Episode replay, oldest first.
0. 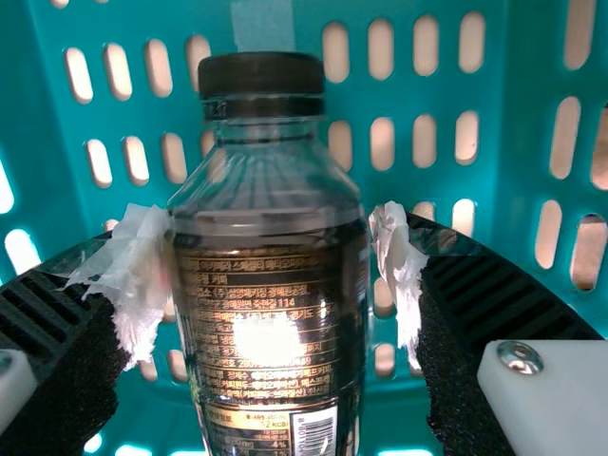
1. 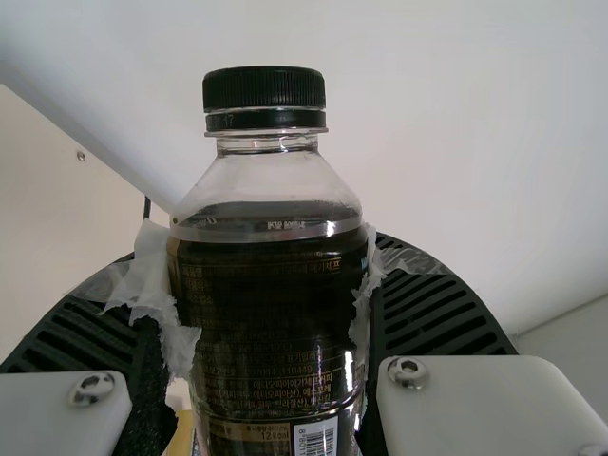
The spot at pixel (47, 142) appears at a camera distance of 49cm.
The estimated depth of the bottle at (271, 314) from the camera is 9cm.
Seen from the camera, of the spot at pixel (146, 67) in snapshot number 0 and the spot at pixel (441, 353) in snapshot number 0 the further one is the spot at pixel (146, 67) in snapshot number 0.
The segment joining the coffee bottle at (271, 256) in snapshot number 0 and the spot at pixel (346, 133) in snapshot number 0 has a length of 9cm.
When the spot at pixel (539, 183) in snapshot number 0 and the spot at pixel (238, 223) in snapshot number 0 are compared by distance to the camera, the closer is the spot at pixel (238, 223) in snapshot number 0.
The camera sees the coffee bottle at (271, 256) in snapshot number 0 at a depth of 9cm.
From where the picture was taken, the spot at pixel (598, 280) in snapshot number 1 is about 103cm away.
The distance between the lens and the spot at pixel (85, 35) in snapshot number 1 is 47cm.
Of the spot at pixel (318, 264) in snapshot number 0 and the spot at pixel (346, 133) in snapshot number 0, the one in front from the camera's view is the spot at pixel (318, 264) in snapshot number 0.
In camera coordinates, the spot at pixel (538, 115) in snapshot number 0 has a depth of 15cm.
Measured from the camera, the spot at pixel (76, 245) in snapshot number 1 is 51cm away.
